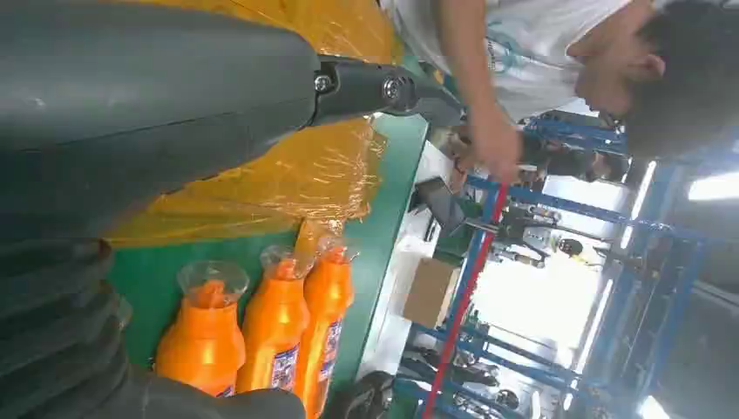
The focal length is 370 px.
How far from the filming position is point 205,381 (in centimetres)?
31.7

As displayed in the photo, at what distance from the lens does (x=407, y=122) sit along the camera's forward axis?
0.77 metres

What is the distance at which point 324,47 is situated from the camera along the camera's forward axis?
1.415 feet
